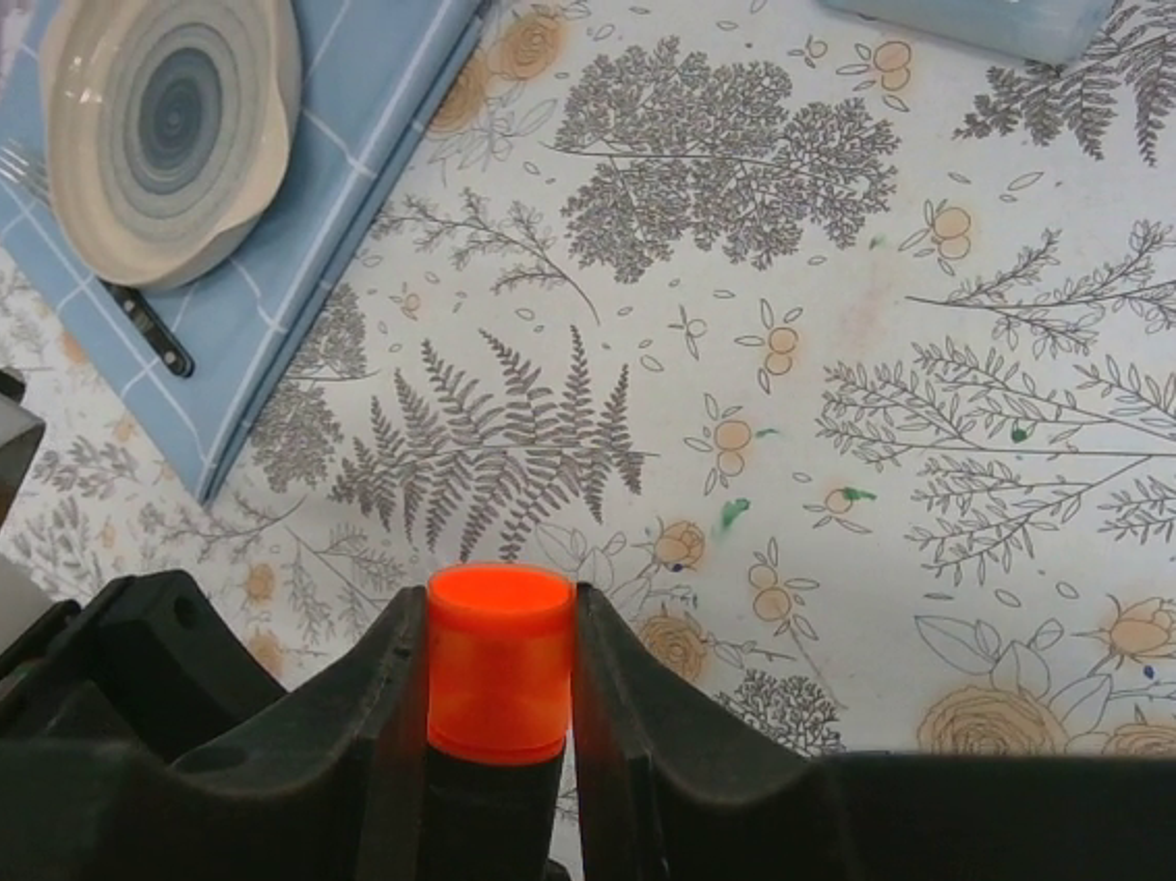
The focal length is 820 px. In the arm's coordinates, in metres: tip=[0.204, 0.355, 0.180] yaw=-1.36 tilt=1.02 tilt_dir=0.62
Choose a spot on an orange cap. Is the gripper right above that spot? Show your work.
Orange cap: pixel (500, 616)
Where the gripper would land: (505, 611)
Offset right in the image ≈ 0.006 m
Offset up in the image ≈ 0.001 m
Image right, in the arm's axes = (cos(yaw), sin(yaw)) = (cos(-1.36), sin(-1.36)) = (0.209, -0.978)
Image up, in the arm's axes = (-sin(yaw), cos(yaw)) = (0.978, 0.209)
Move = offset right × image right + offset up × image up = 0.006 × (0.209, -0.978) + 0.001 × (0.978, 0.209) = (0.002, -0.006) m
New position = tip + move = (0.204, 0.355) + (0.002, -0.006) = (0.206, 0.349) m
Length of the move = √(0.002² + (-0.006)²) = 0.006 m
Lined up (within 0.02 m)? 0.006 < 0.02, so yes
